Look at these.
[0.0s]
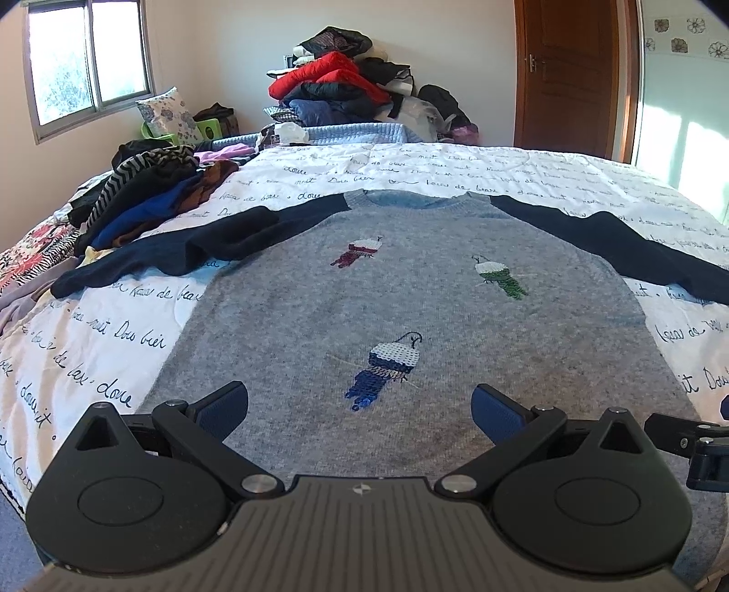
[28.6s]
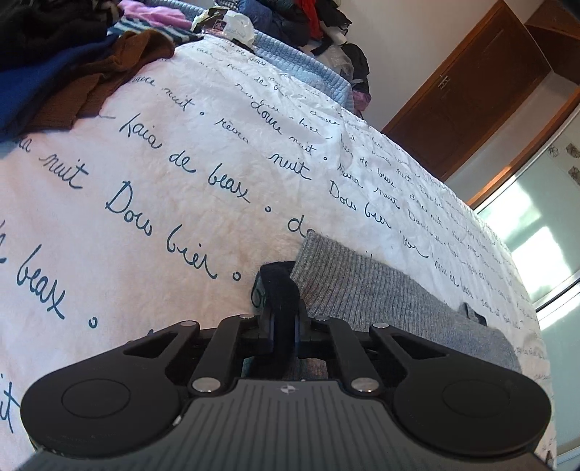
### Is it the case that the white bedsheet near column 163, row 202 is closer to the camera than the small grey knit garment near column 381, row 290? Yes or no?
Yes

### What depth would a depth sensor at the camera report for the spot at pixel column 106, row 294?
109 mm

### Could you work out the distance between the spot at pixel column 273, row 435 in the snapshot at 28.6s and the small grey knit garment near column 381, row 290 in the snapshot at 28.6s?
165 mm

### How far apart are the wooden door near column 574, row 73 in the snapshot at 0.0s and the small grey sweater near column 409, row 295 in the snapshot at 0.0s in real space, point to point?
2738 mm

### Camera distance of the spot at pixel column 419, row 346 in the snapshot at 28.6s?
76 mm

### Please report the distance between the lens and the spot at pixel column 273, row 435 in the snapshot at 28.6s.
45 mm

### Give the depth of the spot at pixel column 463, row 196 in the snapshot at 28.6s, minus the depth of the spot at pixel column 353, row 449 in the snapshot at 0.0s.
1989 mm

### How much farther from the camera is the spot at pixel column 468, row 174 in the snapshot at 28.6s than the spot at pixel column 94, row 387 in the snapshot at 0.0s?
1938 mm

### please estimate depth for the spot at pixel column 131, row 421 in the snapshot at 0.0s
81 mm

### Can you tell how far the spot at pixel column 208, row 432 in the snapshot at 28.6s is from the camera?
44 mm

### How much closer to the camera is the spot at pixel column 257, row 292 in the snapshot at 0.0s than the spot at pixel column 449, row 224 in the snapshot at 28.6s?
129 mm

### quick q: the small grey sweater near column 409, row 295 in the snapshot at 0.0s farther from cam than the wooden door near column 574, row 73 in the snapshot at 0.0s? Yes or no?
No

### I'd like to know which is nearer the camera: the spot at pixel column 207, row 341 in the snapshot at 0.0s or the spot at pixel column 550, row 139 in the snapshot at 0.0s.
The spot at pixel column 207, row 341 in the snapshot at 0.0s

